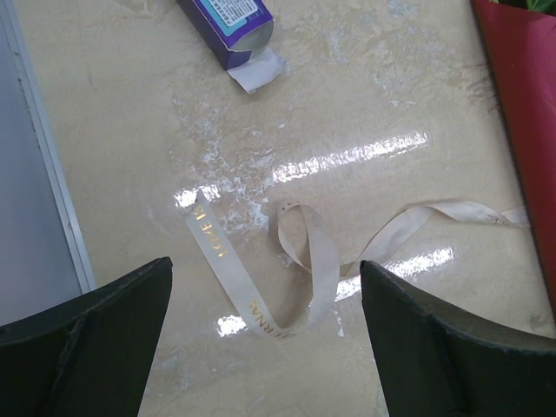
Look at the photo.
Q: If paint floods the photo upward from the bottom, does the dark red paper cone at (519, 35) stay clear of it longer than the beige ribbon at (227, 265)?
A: yes
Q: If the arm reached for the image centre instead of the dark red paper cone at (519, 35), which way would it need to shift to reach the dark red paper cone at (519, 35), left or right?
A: right
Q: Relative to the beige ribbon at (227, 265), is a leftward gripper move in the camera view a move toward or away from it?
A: toward
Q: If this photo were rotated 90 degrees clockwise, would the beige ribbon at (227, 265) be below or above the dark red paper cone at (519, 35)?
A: above
